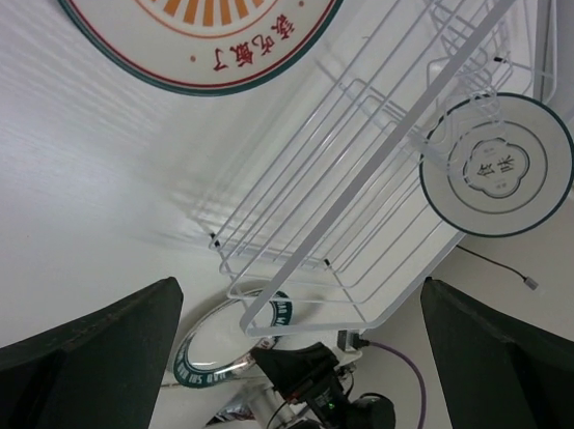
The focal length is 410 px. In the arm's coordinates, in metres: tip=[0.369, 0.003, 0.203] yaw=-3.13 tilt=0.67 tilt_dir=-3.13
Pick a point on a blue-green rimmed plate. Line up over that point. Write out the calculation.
Blue-green rimmed plate: pixel (187, 38)
Where the gripper would land: (104, 73)
Error right in the image: about 0.053 m
Error up in the image: about 0.009 m
Image right, in the arm's axes = (cos(yaw), sin(yaw)) = (cos(-3.13), sin(-3.13)) = (-1.000, -0.012)
Image up, in the arm's axes = (-sin(yaw), cos(yaw)) = (0.012, -1.000)
Move = error right * image right + error up * image up = 0.053 * (-1.000, -0.012) + 0.009 * (0.012, -1.000) = (-0.053, -0.010) m
New position = tip + move = (0.369, 0.003) + (-0.053, -0.010) = (0.316, -0.007) m
Distance to move = sqrt((-0.053)^2 + (-0.010)^2) = 0.054 m
Already lined up (within 0.02 m)? 0.054 >= 0.02, so no
